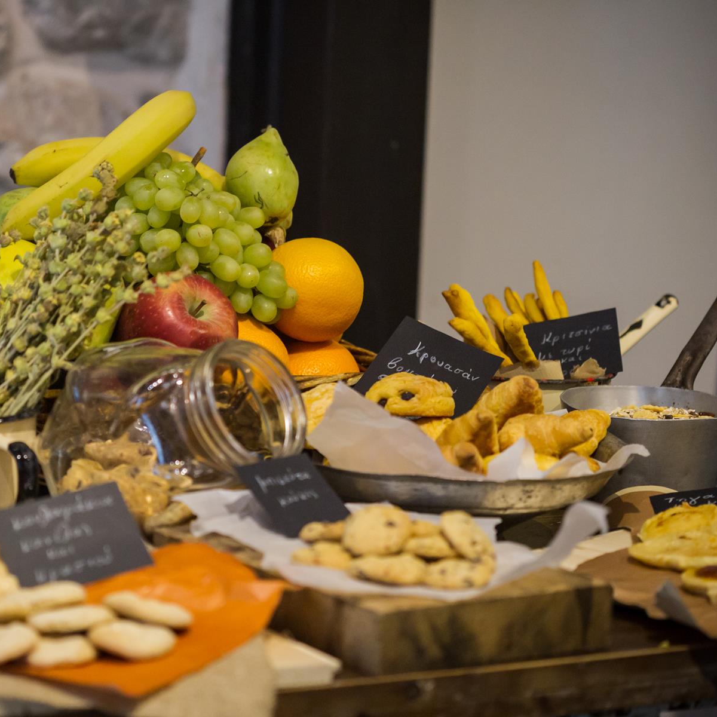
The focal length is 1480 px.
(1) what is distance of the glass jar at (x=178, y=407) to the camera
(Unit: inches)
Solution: The glass jar at (x=178, y=407) sits about 49.4 inches away.
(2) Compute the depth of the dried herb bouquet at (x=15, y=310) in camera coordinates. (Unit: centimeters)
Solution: 136.4 centimeters from the camera.
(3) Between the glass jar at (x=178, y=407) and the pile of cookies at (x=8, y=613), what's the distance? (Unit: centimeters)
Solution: Best guess: 28.6 centimeters.
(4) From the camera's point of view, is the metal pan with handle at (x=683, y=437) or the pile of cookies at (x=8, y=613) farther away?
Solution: The metal pan with handle sits farther back.
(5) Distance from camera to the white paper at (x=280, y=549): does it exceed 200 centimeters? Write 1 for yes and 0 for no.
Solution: 0
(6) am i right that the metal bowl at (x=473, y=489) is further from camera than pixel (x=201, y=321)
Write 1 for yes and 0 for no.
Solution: 0
